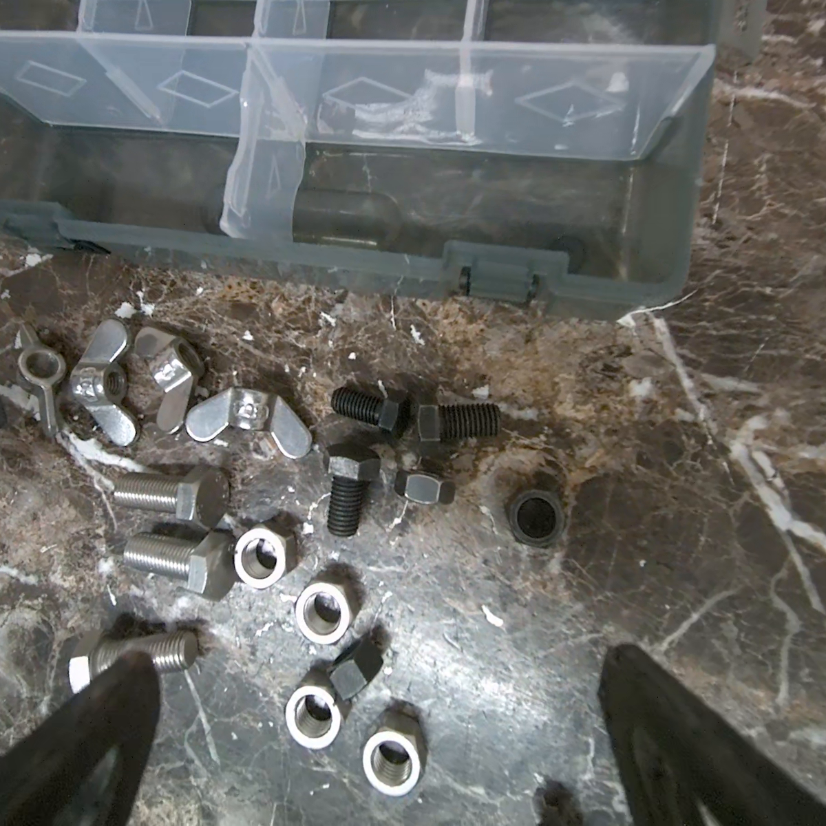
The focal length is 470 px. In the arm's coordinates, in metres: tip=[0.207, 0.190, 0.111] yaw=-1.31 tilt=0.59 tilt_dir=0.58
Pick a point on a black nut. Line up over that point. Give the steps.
Black nut: at (356, 666)
Where the gripper would land: (432, 562)
Error right in the picture ~ -0.027 m
Error up in the picture ~ -0.034 m
Picture right, in the arm's axes = (cos(yaw), sin(yaw)) = (cos(-1.31), sin(-1.31)) = (0.258, -0.966)
Picture up, in the arm's axes = (-sin(yaw), cos(yaw)) = (0.966, 0.258)
Move = error right * picture right + error up * picture up = -0.027 * (0.258, -0.966) + (-0.034) * (0.966, 0.258) = (-0.040, 0.017) m
Goal = tip + move = (0.207, 0.190) + (-0.040, 0.017) = (0.167, 0.207) m
Distance to move = sqrt((-0.040)**2 + 0.017**2) = 0.043 m
Lined up to begin with (within 0.02 m)? 0.043 >= 0.02, so no
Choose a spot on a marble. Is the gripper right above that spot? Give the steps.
Marble: at (788, 437)
Where the gripper would land: (432, 562)
Error right in the picture ~ 0.134 m
Error up in the picture ~ 0.049 m
Picture right, in the arm's axes = (cos(yaw), sin(yaw)) = (cos(-1.31), sin(-1.31)) = (0.258, -0.966)
Picture up, in the arm's axes = (-sin(yaw), cos(yaw)) = (0.966, 0.258)
Move = error right * picture right + error up * picture up = 0.134 * (0.258, -0.966) + 0.049 * (0.966, 0.258) = (0.082, -0.117) m
Goal = tip + move = (0.207, 0.190) + (0.082, -0.117) = (0.289, 0.073) m
Distance to move = sqrt(0.082**2 + (-0.117)**2) = 0.143 m
Lined up (within 0.02 m)? 0.143 >= 0.02, so no
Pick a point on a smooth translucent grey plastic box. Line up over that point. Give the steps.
Smooth translucent grey plastic box: at (430, 147)
Where the gripper would land: (432, 562)
Error right in the picture ~ 0.001 m
Error up in the picture ~ 0.167 m
Picture right, in the arm's axes = (cos(yaw), sin(yaw)) = (cos(-1.31), sin(-1.31)) = (0.258, -0.966)
Picture up, in the arm's axes = (-sin(yaw), cos(yaw)) = (0.966, 0.258)
Move = error right * picture right + error up * picture up = 0.001 * (0.258, -0.966) + 0.167 * (0.966, 0.258) = (0.162, 0.042) m
Goal = tip + move = (0.207, 0.190) + (0.162, 0.042) = (0.369, 0.232) m
Distance to move = sqrt(0.162**2 + 0.042**2) = 0.167 m
Lined up to begin with (within 0.02 m)? 0.167 >= 0.02, so no
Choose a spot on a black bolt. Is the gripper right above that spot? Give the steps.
Black bolt: at (448, 422)
Where the gripper would land: (432, 562)
Error right in the picture ~ 0.009 m
Error up in the picture ~ 0.053 m
Picture right, in the arm's axes = (cos(yaw), sin(yaw)) = (cos(-1.31), sin(-1.31)) = (0.258, -0.966)
Picture up, in the arm's axes = (-sin(yaw), cos(yaw)) = (0.966, 0.258)
Move = error right * picture right + error up * picture up = 0.009 * (0.258, -0.966) + 0.053 * (0.966, 0.258) = (0.054, 0.005) m
Goal = tip + move = (0.207, 0.190) + (0.054, 0.005) = (0.261, 0.195) m
Distance to move = sqrt(0.054**2 + 0.005**2) = 0.054 m
Lined up (within 0.02 m)? 0.054 >= 0.02, so no
